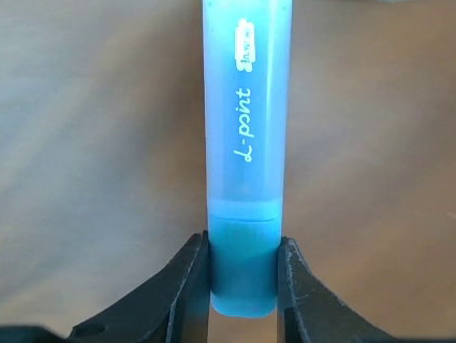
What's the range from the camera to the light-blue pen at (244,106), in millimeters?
112 millimeters, roughly.
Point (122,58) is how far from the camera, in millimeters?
Depth: 159 millimeters.
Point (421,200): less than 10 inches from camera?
Yes.
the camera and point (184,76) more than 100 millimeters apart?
Yes.
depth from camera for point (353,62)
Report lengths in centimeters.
17.0 centimeters.
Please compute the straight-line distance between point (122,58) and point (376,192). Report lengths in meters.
I get 0.125 meters.
